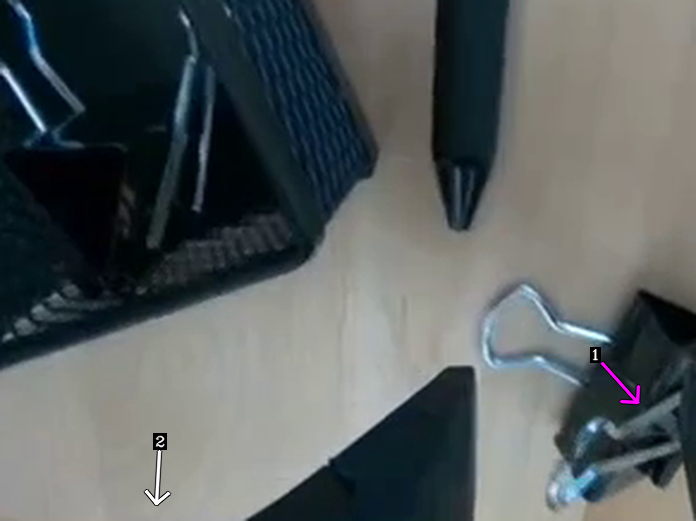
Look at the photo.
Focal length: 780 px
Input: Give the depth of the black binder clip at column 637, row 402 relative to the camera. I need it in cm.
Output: 11.8 cm
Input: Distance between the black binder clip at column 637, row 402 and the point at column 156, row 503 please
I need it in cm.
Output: 9.5 cm
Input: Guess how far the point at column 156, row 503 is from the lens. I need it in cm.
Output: 15.8 cm
